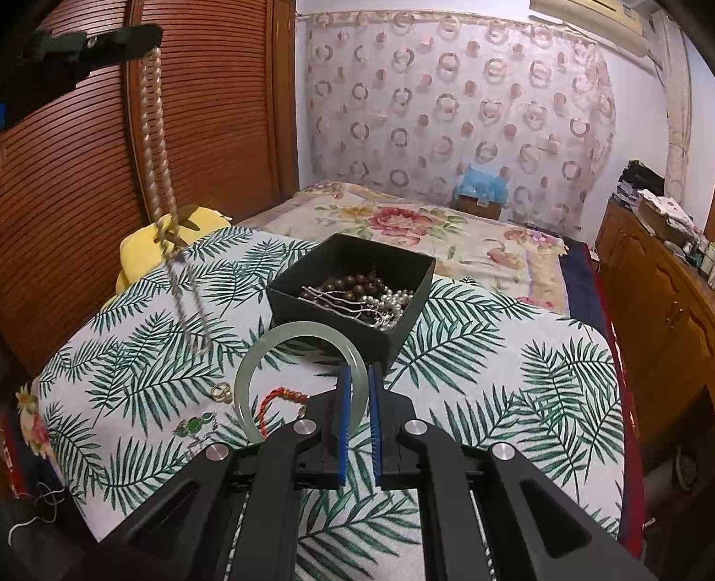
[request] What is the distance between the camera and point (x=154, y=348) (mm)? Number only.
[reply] 262
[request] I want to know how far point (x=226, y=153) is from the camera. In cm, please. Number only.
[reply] 99.4
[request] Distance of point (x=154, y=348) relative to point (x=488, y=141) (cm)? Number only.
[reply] 209.5
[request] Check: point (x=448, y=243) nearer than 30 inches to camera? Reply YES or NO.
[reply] NO
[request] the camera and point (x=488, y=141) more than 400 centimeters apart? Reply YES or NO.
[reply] NO
